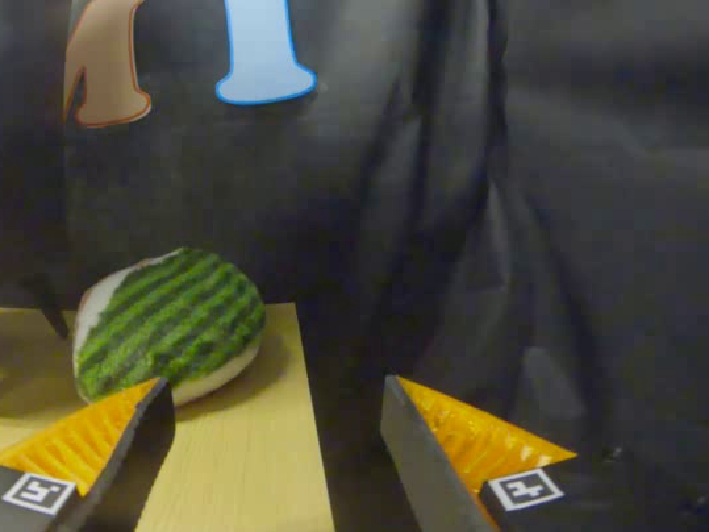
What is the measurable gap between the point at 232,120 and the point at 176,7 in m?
0.272

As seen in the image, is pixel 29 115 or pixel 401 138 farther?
pixel 401 138

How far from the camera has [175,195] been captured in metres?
0.672

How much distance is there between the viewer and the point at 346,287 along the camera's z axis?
30.17 inches

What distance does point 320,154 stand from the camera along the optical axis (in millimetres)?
676

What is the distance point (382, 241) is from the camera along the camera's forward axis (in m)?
0.738

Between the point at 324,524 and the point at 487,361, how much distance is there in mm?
667

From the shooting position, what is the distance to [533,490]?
0.077 m

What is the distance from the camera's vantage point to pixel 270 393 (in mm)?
437

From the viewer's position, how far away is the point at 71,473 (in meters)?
0.079

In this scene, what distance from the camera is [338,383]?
2.770 feet

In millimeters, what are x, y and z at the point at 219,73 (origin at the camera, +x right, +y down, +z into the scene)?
(-218, -365, 622)

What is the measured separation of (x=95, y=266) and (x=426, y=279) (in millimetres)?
626

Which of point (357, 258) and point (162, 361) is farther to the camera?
point (357, 258)

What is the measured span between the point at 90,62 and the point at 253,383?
659mm

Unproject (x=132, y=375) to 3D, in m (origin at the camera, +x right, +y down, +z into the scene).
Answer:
(-0.179, 0.111, 0.315)

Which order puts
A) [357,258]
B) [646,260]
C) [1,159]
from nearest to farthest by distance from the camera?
1. [1,159]
2. [646,260]
3. [357,258]
